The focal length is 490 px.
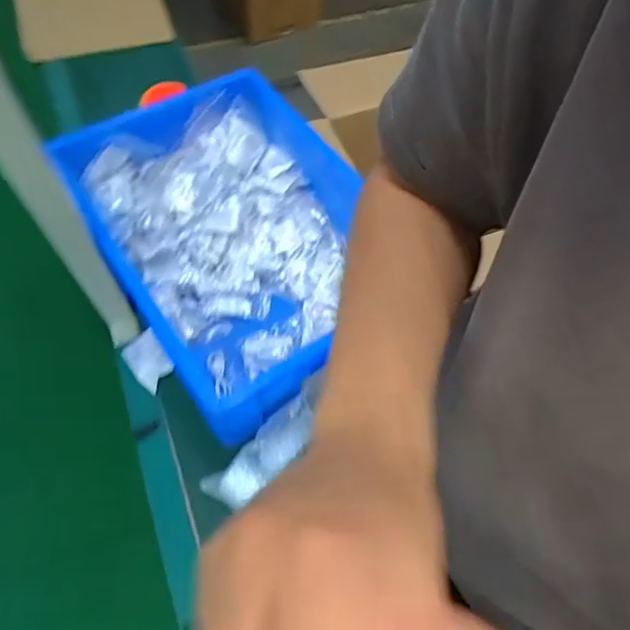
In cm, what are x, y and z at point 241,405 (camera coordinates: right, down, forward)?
(-10.3, 12.9, 69.4)

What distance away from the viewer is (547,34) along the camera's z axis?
0.18 m

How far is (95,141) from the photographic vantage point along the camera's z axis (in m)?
0.71

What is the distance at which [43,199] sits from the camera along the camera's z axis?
50.0 centimetres

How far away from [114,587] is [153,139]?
615 millimetres

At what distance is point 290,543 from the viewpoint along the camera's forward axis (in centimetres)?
13.3

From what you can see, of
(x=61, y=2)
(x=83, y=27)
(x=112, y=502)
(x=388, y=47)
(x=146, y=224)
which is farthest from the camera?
(x=388, y=47)

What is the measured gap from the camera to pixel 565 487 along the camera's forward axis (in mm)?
272

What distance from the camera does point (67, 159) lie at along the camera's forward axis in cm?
71.5

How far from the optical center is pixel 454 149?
0.27 meters

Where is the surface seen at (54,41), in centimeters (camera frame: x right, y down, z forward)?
(-83.4, -87.7, 156.9)

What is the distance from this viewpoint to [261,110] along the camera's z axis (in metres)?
0.82

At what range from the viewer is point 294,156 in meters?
0.80

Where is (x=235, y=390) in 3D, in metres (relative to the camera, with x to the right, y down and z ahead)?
(-0.113, 0.107, 0.697)

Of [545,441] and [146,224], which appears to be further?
[146,224]

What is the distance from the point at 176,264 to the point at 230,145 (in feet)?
0.68

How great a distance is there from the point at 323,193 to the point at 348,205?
0.184 feet

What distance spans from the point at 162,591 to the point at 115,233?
48.3 cm

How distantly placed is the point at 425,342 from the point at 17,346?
0.74 metres

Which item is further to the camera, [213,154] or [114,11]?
[114,11]

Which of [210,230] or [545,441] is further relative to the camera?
[210,230]

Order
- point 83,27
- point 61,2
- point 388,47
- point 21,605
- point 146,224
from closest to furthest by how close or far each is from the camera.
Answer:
point 21,605
point 146,224
point 61,2
point 83,27
point 388,47

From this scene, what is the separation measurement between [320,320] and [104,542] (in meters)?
0.40
